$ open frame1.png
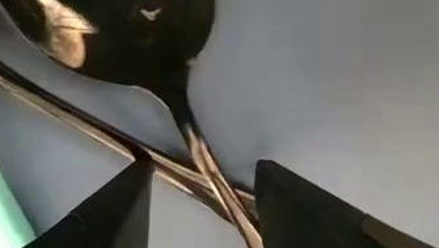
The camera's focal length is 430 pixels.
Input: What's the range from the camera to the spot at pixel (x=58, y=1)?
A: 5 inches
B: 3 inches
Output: B
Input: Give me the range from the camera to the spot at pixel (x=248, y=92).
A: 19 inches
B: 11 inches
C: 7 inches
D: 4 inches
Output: D
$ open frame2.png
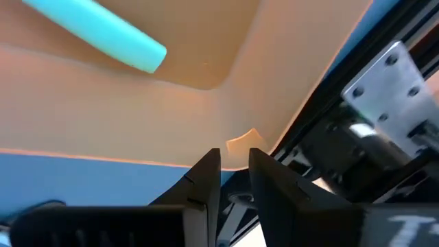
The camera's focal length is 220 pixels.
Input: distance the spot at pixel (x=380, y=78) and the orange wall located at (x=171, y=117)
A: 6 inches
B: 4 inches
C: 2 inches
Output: A
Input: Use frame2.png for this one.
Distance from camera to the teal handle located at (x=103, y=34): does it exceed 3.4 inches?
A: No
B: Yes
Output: B
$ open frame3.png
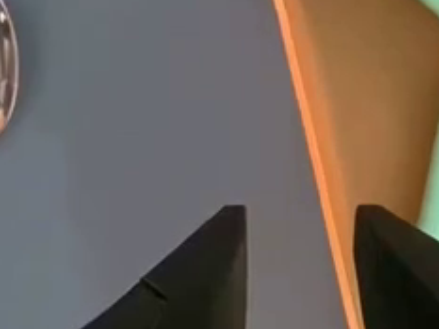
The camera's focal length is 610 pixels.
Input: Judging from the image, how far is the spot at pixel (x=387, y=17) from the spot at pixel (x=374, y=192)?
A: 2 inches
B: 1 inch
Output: A
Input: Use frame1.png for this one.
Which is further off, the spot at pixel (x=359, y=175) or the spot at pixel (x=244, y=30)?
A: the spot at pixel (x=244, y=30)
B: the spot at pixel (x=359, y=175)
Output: B
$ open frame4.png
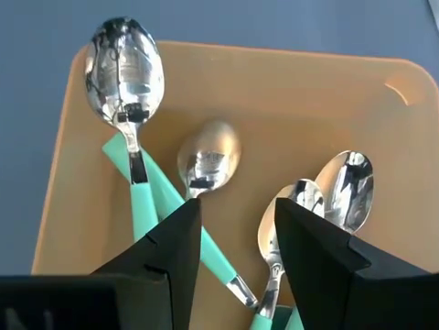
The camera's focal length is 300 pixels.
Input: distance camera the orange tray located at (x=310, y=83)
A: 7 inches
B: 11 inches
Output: A
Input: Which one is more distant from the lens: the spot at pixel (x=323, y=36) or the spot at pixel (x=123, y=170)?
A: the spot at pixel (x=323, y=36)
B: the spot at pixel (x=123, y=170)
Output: A
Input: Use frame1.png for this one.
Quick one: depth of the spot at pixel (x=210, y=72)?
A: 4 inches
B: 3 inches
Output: A
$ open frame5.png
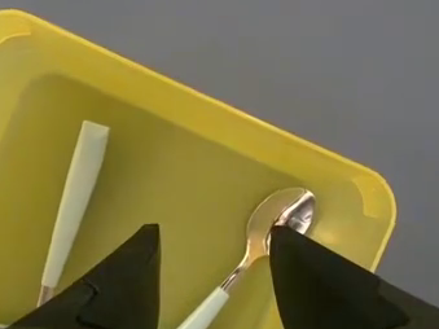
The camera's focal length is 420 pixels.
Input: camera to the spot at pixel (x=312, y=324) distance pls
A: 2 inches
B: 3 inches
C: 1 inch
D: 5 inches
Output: B
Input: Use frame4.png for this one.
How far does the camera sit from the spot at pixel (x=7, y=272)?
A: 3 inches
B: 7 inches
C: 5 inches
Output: B
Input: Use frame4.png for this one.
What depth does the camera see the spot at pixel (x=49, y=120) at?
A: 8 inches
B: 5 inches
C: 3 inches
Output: A
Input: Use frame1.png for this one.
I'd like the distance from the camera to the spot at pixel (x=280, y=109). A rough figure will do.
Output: 4 inches
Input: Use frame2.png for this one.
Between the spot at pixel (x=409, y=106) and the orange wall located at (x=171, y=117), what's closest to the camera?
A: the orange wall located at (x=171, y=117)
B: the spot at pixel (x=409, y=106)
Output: A
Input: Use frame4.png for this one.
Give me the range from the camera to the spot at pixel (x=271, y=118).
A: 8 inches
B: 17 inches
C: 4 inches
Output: A
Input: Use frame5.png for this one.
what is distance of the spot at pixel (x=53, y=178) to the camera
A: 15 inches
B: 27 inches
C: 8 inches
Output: C
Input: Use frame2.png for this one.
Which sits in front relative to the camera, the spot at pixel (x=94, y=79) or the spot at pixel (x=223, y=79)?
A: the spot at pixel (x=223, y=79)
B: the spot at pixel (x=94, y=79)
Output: B
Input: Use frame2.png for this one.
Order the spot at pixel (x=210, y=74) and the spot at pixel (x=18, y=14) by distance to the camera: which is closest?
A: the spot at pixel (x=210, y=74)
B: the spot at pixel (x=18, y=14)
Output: B
